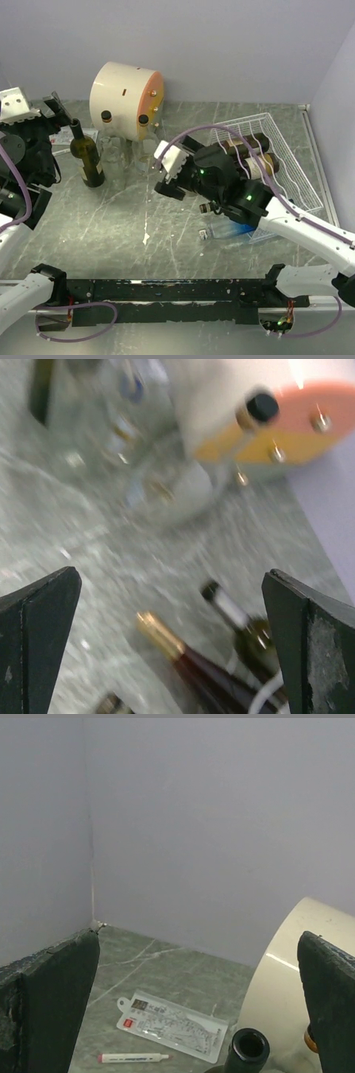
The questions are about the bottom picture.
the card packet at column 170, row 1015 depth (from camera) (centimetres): 60.0
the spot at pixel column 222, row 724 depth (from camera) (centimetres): 51.2
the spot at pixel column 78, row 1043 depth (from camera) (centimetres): 55.2
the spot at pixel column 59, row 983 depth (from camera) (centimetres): 11.1
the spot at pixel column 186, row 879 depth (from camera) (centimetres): 67.0
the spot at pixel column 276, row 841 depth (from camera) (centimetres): 56.9
